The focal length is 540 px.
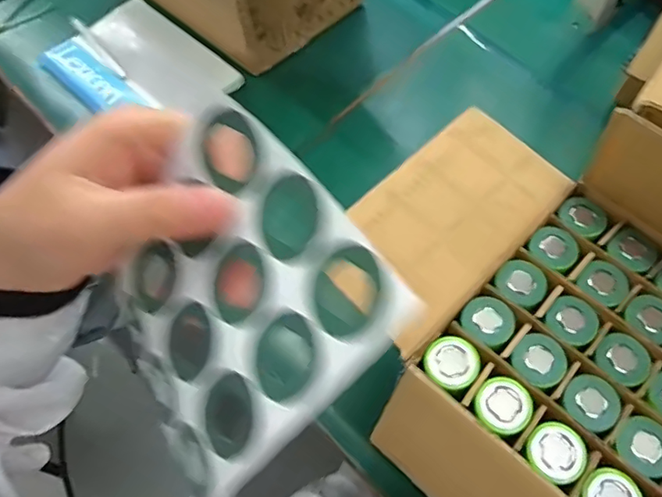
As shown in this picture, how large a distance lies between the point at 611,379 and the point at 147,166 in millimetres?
281

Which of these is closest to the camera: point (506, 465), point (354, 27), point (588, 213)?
point (506, 465)

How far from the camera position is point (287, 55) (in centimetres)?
67.1

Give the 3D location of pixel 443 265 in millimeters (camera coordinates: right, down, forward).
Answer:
(72, 11, 339)

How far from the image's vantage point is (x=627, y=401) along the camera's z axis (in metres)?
0.303

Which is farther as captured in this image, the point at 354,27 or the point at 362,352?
the point at 354,27

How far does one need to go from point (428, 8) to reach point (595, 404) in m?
0.608

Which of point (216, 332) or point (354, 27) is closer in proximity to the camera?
point (216, 332)

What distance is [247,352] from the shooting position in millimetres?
199

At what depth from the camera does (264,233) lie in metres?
0.197

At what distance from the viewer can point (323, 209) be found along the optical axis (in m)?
0.180

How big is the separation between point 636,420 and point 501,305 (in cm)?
10.1

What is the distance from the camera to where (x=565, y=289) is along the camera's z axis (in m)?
0.339

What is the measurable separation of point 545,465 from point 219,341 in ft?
0.656

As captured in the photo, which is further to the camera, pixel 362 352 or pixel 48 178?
pixel 48 178

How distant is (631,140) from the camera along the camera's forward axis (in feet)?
0.984

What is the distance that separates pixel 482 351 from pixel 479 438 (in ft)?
0.171

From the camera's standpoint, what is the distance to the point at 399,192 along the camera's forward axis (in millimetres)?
362

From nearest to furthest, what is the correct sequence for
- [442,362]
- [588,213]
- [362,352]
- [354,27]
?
[362,352] < [442,362] < [588,213] < [354,27]

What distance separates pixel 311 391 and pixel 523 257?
8.93 inches

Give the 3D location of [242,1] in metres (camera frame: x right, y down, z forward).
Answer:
(-0.092, -0.260, 0.574)

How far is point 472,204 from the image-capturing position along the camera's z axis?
0.354 meters

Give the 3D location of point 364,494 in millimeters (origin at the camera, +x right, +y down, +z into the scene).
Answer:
(36, 256, 556)
